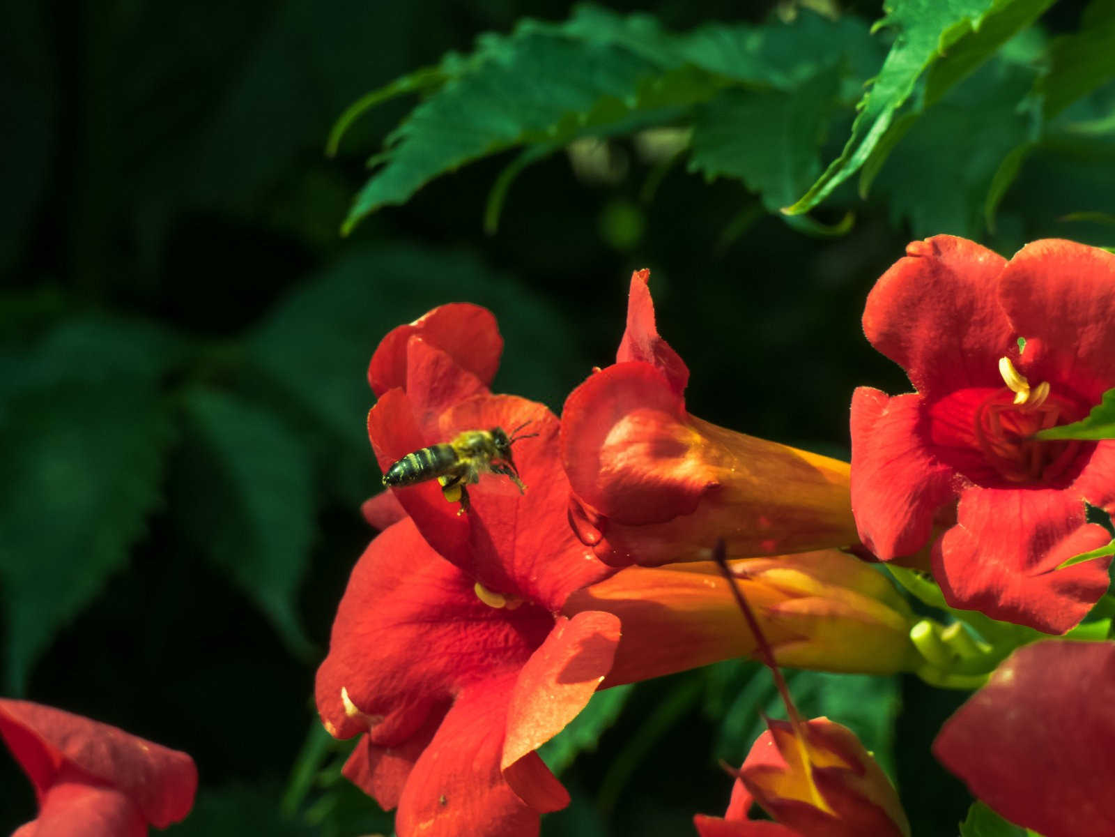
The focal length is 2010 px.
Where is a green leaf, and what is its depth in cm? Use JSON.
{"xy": [598, 87], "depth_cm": 29.4}
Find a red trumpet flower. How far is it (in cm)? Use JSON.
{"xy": [686, 466], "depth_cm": 21.1}
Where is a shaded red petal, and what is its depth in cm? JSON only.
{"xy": [497, 506], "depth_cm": 22.4}
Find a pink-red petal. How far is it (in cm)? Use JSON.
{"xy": [414, 639], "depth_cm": 23.1}
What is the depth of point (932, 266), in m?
0.210
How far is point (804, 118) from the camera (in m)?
0.280
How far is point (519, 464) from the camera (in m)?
0.223
